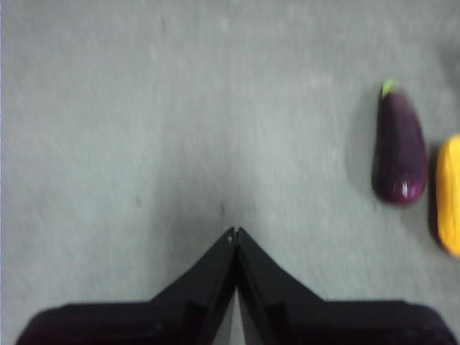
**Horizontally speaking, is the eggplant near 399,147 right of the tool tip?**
Yes.

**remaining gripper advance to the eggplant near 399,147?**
Approx. 20.2 cm.

